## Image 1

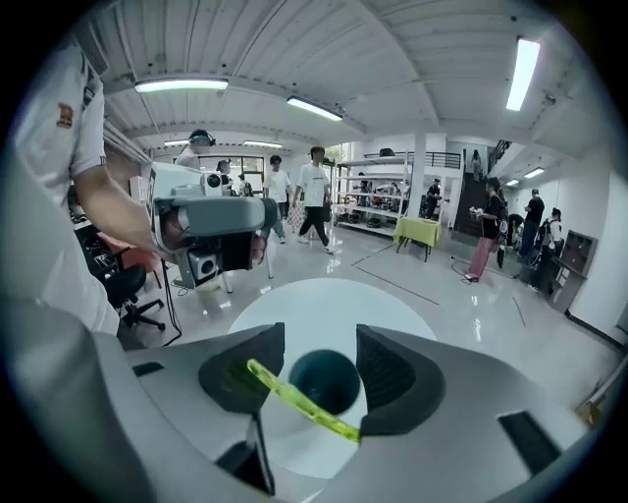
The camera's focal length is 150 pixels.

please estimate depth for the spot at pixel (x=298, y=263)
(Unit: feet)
7.5 ft.
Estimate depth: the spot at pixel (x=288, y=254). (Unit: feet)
8.4 ft.
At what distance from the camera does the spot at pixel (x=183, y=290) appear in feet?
5.0 ft.
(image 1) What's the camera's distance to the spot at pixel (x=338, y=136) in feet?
13.4 ft.
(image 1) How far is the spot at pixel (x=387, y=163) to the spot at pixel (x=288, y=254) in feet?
11.3 ft.
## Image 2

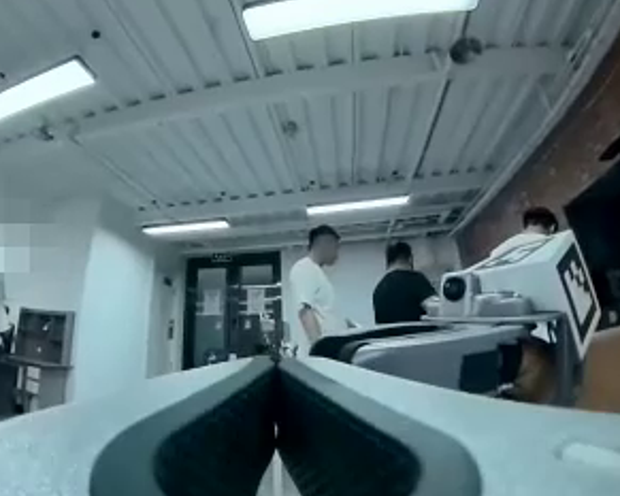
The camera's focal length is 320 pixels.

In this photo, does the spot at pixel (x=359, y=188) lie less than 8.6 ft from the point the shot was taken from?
No.
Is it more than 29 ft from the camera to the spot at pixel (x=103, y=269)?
No.
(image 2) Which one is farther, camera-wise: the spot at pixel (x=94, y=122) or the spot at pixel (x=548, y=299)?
The spot at pixel (x=94, y=122).
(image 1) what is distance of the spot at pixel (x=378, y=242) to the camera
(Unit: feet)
10.4 ft.
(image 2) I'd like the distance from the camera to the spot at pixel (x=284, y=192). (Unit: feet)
13.9 ft.
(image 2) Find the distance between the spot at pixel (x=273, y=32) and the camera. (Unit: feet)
4.8 ft.
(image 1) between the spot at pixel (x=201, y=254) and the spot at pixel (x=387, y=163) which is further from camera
The spot at pixel (x=387, y=163).
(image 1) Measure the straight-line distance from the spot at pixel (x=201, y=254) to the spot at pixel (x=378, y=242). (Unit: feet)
11.1 ft.
